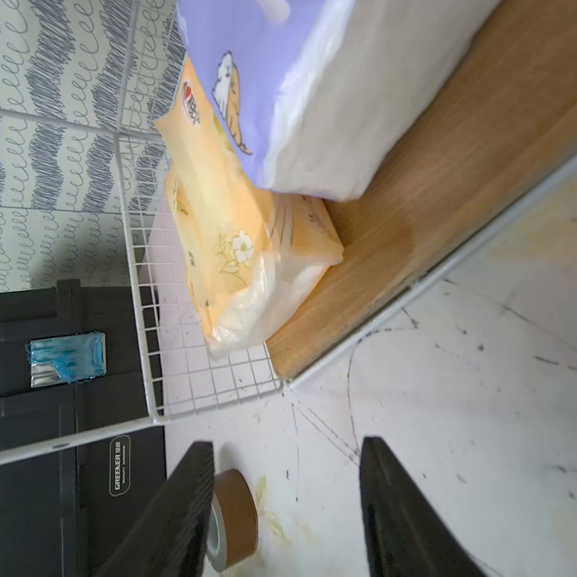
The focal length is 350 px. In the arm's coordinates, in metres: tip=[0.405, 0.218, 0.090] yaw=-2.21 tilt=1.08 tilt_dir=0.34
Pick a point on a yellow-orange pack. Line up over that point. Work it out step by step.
Yellow-orange pack: pixel (231, 224)
Where the gripper would land: (443, 407)
Offset right in the picture ≈ -0.061 m
Offset up in the picture ≈ 0.067 m
Picture right, in the arm's axes = (cos(yaw), sin(yaw)) = (cos(-2.21), sin(-2.21)) = (-0.597, -0.803)
Picture up, in the arm's axes = (-sin(yaw), cos(yaw)) = (0.803, -0.597)
Move = offset right × picture right + offset up × picture up = -0.061 × (-0.597, -0.803) + 0.067 × (0.803, -0.597) = (0.090, 0.009) m
Target = tip + move = (0.405, 0.218) + (0.090, 0.009) = (0.495, 0.227) m
Length of the move = √(0.090² + 0.009²) = 0.090 m
Lined up to begin with (within 0.02 m)? 0.090 ≥ 0.02, so no
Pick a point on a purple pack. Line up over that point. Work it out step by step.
Purple pack: pixel (275, 51)
Where the gripper would land: (443, 407)
Offset right in the picture ≈ 0.002 m
Offset up in the picture ≈ 0.103 m
Picture right, in the arm's axes = (cos(yaw), sin(yaw)) = (cos(-2.21), sin(-2.21)) = (-0.597, -0.803)
Picture up, in the arm's axes = (-sin(yaw), cos(yaw)) = (0.803, -0.597)
Move = offset right × picture right + offset up × picture up = 0.002 × (-0.597, -0.803) + 0.103 × (0.803, -0.597) = (0.082, -0.063) m
Target = tip + move = (0.405, 0.218) + (0.082, -0.063) = (0.487, 0.155) m
Length of the move = √(0.082² + (-0.063)²) = 0.103 m
Lined up to begin with (within 0.02 m)? 0.103 ≥ 0.02, so no
